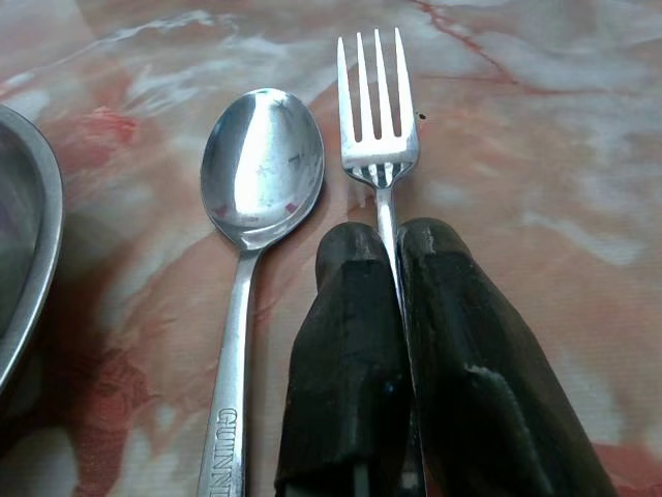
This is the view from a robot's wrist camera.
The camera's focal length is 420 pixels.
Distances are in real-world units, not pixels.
[request] How far do you reckon pixel [159, 214] is from pixel [206, 352]? Answer in a sentence.
[reply] The Euclidean distance from pixel [159, 214] to pixel [206, 352] measures 5.6 cm.
[request] Do you have the fork in sight? True or false?
[reply] true
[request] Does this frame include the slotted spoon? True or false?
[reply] false
[request] How far away from the viewer does the spoon sit? Answer in a sentence.
[reply] Along the camera's viewing axis, the spoon is 12.1 cm out.
